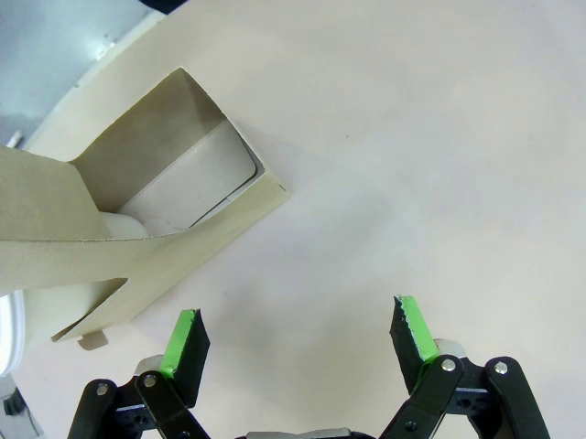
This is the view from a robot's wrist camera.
[request] Estimate the distance from the camera to point (304, 167). Report lengths in m. Tell me briefly.
[reply] Point (304, 167) appears at a camera distance of 0.243 m.
[request] The point @ (137, 210) from point (304, 167), distance (m)? Use a full sentence.
[reply] The Euclidean distance from the point @ (137, 210) to point (304, 167) measures 0.143 m.
[request] distance camera point (553, 206)
Report lengths in m. Tell me briefly.
[reply] In camera coordinates, point (553, 206) has a depth of 0.212 m.
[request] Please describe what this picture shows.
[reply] The picture shows an open cardboard box with pale contents on a light-coloured surface, with two black gripper fingers bearing green pads at the lower edge.
[request] Estimate the camera's range to the point @ (137, 210). Report lengths in m. Use a full sentence.
[reply] The distance from the camera to the point @ (137, 210) is 0.259 m.
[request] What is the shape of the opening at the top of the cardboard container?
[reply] The opening is roughly rectangular.
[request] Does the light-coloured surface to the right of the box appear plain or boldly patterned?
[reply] Plain, with faint shading
